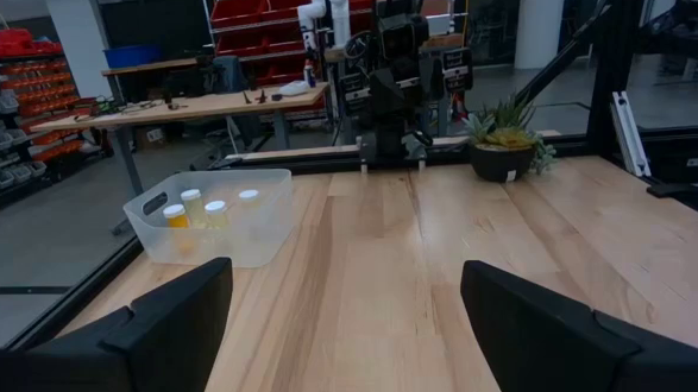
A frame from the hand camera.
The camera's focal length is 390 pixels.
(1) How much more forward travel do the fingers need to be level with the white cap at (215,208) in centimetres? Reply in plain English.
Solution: 35.9cm in the pointing direction.
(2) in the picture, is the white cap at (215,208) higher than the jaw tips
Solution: Yes.
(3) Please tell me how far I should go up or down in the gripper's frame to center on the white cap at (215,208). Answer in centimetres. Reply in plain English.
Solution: Go 10.3cm down.
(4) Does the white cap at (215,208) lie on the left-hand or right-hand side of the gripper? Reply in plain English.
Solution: Left, I think.
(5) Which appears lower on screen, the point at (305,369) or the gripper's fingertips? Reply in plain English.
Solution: In the image, the point at (305,369) appears lower than the gripper's fingertips.
